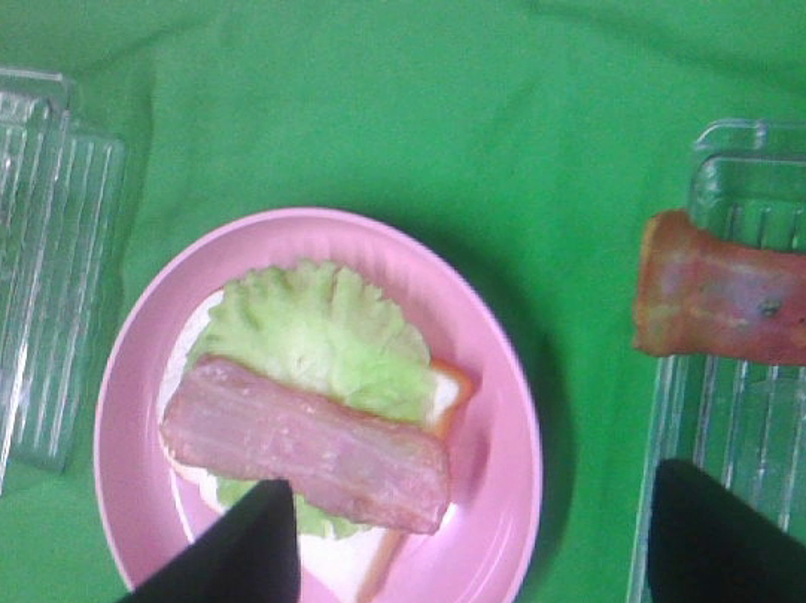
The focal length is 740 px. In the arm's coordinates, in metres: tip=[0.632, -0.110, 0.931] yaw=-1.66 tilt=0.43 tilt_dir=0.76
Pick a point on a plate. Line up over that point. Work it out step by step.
Plate: pixel (489, 594)
Where the gripper would land: (603, 368)
Offset right in the image ≈ -0.040 m
Offset up in the image ≈ -0.090 m
Image right, in the arm's axes = (cos(yaw), sin(yaw)) = (cos(-1.66), sin(-1.66)) = (-0.089, -0.996)
Image up, in the arm's axes = (-sin(yaw), cos(yaw)) = (0.996, -0.089)
Move = offset right · image right + offset up · image up = -0.040 · (-0.089, -0.996) + (-0.090) · (0.996, -0.089) = (-0.086, 0.048) m
Goal = tip + move = (0.632, -0.110) + (-0.086, 0.048) = (0.546, -0.062) m
Length of the move = √((-0.086)² + 0.048²) = 0.098 m
Already lined up (within 0.02 m)? 0.098 ≥ 0.02, so no
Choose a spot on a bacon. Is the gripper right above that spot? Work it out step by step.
Bacon: pixel (741, 292)
Where the gripper would land: (603, 368)
Offset right in the image ≈ 0.051 m
Offset up in the image ≈ 0.033 m
Image right, in the arm's axes = (cos(yaw), sin(yaw)) = (cos(-1.66), sin(-1.66)) = (-0.089, -0.996)
Image up, in the arm's axes = (-sin(yaw), cos(yaw)) = (0.996, -0.089)
Move = offset right · image right + offset up · image up = 0.051 · (-0.089, -0.996) + 0.033 · (0.996, -0.089) = (0.028, -0.054) m
Goal = tip + move = (0.632, -0.110) + (0.028, -0.054) = (0.660, -0.164) m
Length of the move = √(0.028² + (-0.054)²) = 0.061 m
Lined up (within 0.02 m)? 0.061 ≥ 0.02, so no
